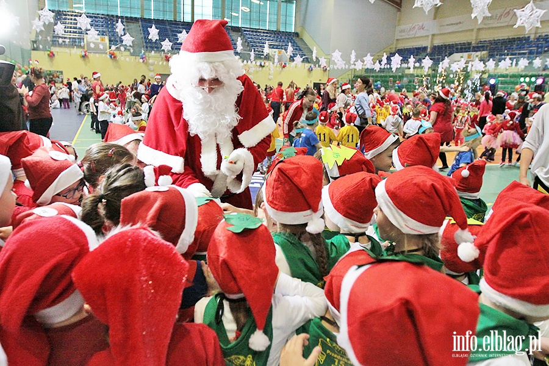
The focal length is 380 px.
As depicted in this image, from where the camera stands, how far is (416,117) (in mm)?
7504

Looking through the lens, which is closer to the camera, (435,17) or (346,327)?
(346,327)

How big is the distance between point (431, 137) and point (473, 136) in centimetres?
214

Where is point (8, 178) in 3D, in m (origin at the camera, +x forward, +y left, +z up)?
(1.35, 0.95, 0.02)

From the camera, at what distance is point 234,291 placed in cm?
114

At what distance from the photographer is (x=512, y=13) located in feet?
62.0

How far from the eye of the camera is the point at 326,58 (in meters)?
24.7

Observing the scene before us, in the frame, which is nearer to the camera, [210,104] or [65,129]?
[210,104]

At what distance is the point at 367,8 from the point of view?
2467 centimetres

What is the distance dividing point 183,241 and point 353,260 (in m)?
0.60

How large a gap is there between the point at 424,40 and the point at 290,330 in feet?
87.1

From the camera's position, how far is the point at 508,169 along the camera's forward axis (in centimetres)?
757

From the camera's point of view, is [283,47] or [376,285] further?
[283,47]

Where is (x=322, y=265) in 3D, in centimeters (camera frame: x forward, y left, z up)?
(149, -19, -33)

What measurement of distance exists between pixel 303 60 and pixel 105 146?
81.1 feet

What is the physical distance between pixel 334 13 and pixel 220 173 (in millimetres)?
24551

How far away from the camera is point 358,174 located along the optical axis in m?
1.83

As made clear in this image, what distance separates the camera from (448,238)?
1.82m

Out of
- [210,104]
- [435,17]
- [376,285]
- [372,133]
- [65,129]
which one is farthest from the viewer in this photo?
[435,17]

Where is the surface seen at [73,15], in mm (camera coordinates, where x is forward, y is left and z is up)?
(22453, 11931, 9939)

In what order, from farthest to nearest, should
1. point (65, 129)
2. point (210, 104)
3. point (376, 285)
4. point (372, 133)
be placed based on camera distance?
point (65, 129)
point (372, 133)
point (210, 104)
point (376, 285)

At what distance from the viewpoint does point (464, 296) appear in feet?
2.89

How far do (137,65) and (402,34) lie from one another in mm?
17342
